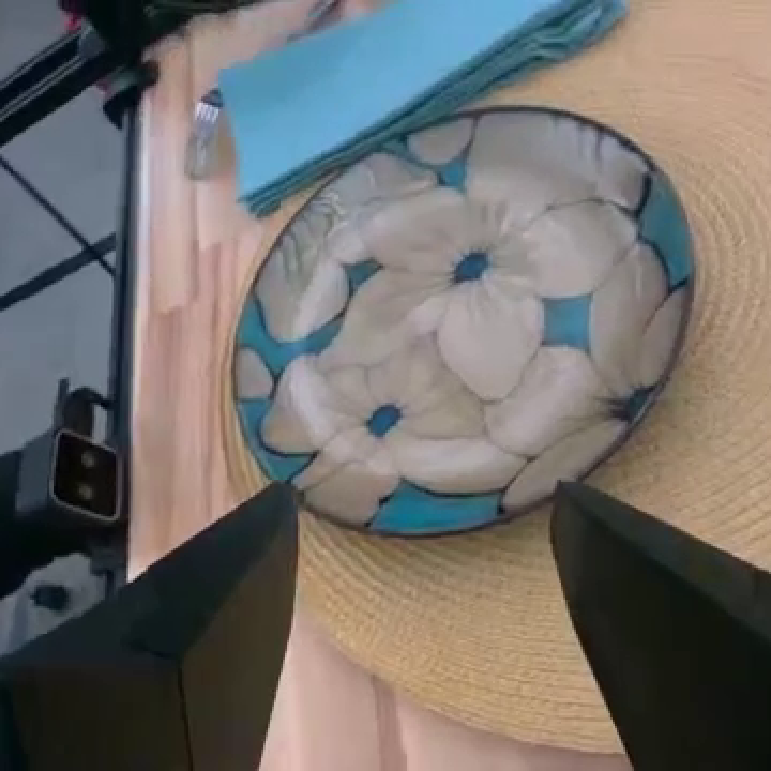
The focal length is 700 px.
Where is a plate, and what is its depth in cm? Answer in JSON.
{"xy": [467, 303], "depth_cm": 31.8}
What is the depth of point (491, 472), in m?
0.272
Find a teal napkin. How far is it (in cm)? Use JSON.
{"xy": [343, 88], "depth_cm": 42.0}
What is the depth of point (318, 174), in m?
0.410
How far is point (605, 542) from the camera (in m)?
0.088
